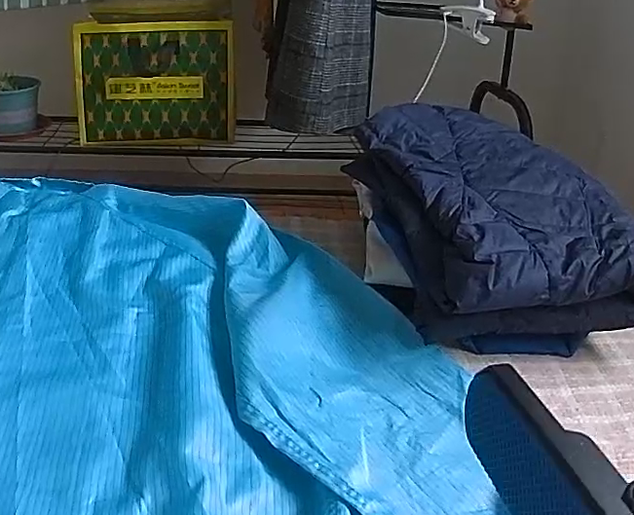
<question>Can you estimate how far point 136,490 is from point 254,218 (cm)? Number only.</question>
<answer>36.1</answer>
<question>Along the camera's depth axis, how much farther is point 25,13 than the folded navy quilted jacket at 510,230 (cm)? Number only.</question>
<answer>61.7</answer>
